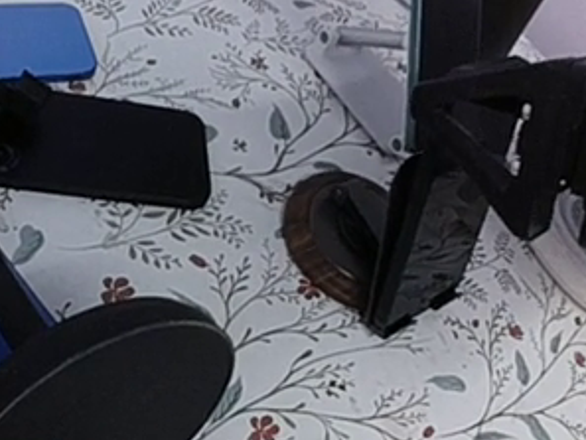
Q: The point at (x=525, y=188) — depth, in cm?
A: 23 cm
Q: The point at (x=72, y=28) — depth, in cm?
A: 40 cm
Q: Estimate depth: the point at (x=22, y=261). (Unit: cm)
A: 30 cm
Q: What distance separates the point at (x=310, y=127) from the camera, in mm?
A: 445 mm
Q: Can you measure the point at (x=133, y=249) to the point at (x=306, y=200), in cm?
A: 11 cm
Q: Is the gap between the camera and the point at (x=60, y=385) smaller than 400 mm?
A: yes
